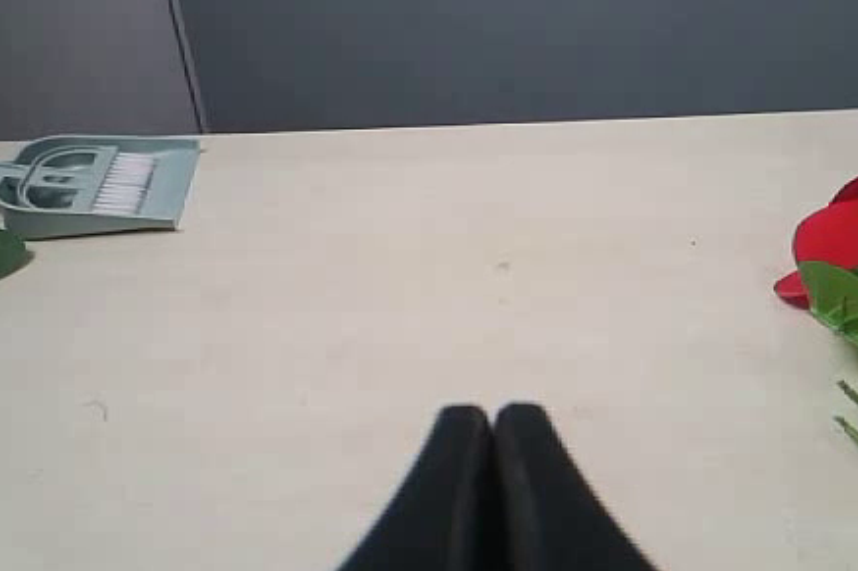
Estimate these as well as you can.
left or right of the gripper, the red flower seen at (849, 230)? Answer in a sentence. Relative to the end effector, the red flower seen at (849, 230) falls on the right.
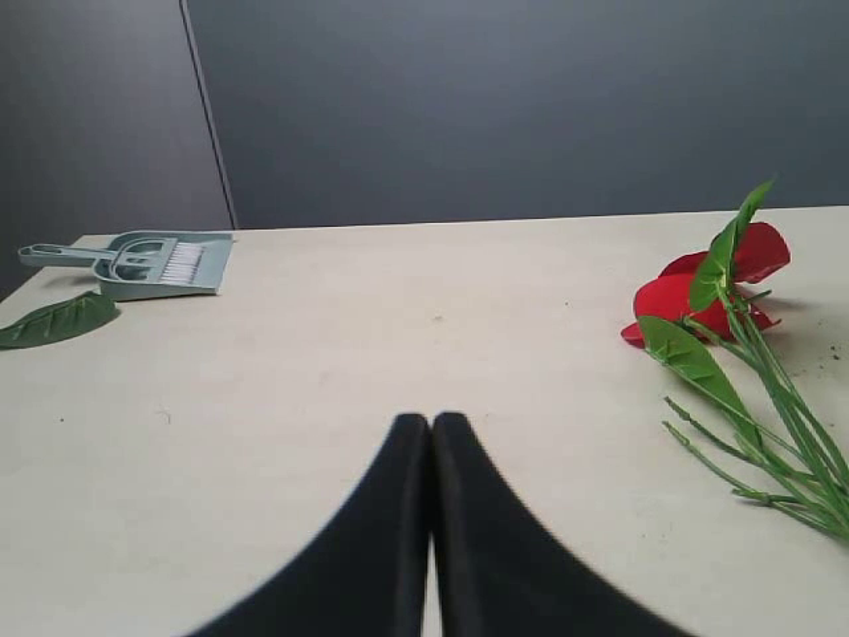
left or right of the gripper, the red flower? Answer in a sentence. Relative to the end effector, the red flower falls on the right.
